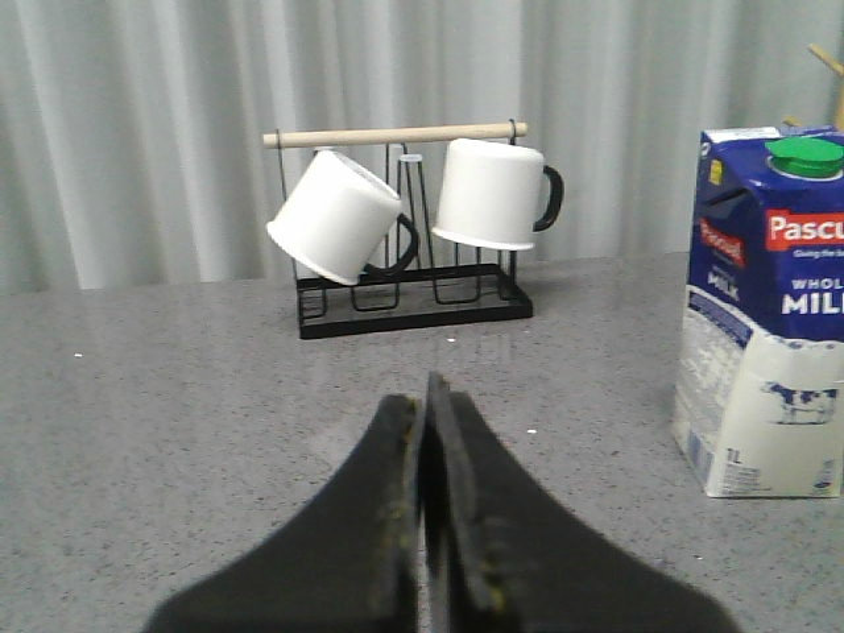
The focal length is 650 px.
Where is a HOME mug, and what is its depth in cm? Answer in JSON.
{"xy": [340, 210], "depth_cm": 53.5}
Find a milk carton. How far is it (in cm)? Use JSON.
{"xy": [757, 425], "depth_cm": 35.6}
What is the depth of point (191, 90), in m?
0.672
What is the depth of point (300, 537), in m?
0.070
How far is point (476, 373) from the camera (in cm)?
53.3
